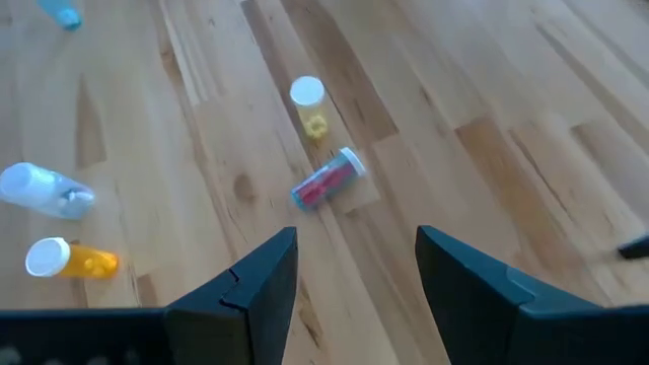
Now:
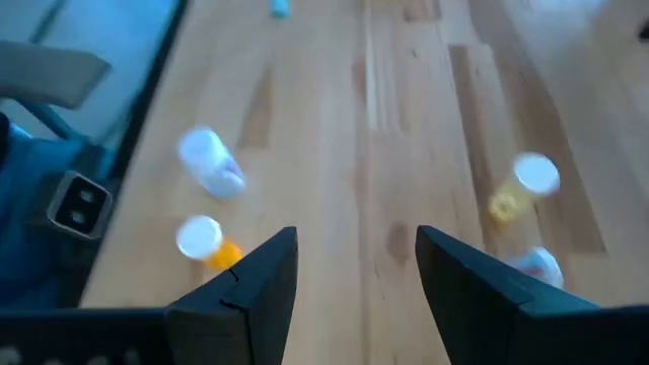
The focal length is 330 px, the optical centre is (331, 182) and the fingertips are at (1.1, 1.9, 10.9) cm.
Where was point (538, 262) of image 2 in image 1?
[344, 159]
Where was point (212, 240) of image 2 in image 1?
[59, 256]
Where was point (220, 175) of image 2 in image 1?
[66, 198]
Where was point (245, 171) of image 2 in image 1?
[92, 186]
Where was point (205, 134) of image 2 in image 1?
[18, 167]
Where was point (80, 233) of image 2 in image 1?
out of view
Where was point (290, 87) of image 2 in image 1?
[109, 94]
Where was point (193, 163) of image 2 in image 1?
[19, 197]
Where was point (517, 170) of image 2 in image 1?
[292, 94]
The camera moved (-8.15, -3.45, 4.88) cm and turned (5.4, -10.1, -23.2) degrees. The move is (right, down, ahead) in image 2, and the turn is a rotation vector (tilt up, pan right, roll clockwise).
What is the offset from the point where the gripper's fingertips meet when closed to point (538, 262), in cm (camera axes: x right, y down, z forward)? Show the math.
In image 1: (344, 159)
Lens distortion: small
Without the rotation = (344, 159) rotated by (-5.4, 10.1, 23.2) degrees = (404, 208)
Parallax in x = 404 - 538 = -134 px
Pixels from centre = 404 - 331 = 73 px
Depth = (focal length * move right - pixels from centre * move ahead) / parallax = (330 * (-8.15) - 73 * 4.88) / (-134) = (-2689.5 - 356.24) / (-134) = -3045.74 / (-134) = 22.7 cm
Right of the camera ~ 14.4 cm
Down from the camera ~ 5.5 cm
From the fingertips = (right, down, depth) - fingertips = (14.4, 5.5, 22.7) - (1.1, 1.9, 10.9) = (13.3, 3.6, 11.8) cm
Between the fingers? no
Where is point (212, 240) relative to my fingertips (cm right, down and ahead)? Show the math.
In image 1: (59, 256)
Lens distortion: small
Without the rotation = (59, 256) rotated by (-5.4, 10.1, 23.2) degrees = (130, 187)
Parallax in x = 130 - 212 = -82 px
Pixels from centre = 130 - 331 = -201 px
Depth = (focal length * move right - pixels from centre * move ahead) / parallax = (330 * (-8.15) - (-201) * 4.88) / (-82) = (-2689.5 - (-980.88)) / (-82) = -1708.62 / (-82) = 20.8 cm
Right of the camera = (x - centre x) * depth / focal length = (212 - 331) * 20.8 / 330 = -7.5 cm
Down from the camera = (y - centre y) * depth / focal length = (240 - 182) * 20.8 / 330 = 3.7 cm
From the fingertips = (right, down, depth) - fingertips = (-7.5, 3.7, 20.8) - (1.1, 1.9, 10.9) = (-8.6, 1.8, 9.9) cm
Between the fingers? no
